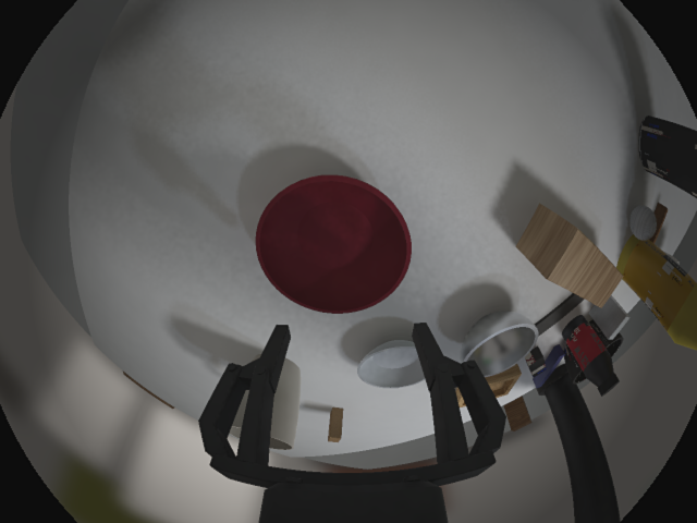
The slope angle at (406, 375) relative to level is 50°.
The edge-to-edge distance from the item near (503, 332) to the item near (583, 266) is 4.5 centimeters.
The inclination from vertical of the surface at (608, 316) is 0°.
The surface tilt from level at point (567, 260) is 0°.
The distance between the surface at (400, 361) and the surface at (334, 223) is 16.6 centimeters.
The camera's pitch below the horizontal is 58°.
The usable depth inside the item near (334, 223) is 2.4 centimeters.
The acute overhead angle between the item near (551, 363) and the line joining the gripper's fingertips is 79°.
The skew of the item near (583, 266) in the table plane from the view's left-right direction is 17°.
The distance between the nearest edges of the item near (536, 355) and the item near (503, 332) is 7.5 centimeters.
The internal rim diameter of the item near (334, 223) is 9.0 centimeters.
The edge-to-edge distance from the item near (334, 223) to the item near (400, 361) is 5.6 centimeters.
